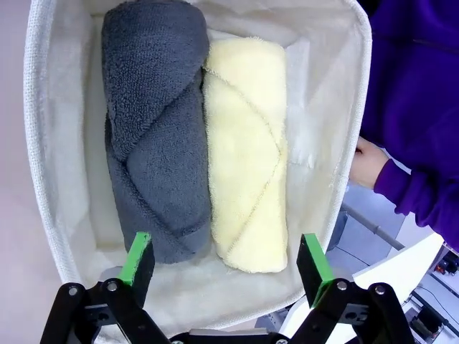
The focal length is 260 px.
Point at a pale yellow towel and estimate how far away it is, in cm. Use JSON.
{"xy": [247, 157], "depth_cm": 21.8}
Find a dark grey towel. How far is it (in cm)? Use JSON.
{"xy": [154, 137], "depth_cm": 17.4}
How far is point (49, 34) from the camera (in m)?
0.095
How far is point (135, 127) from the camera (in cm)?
17.0
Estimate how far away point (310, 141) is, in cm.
24.3
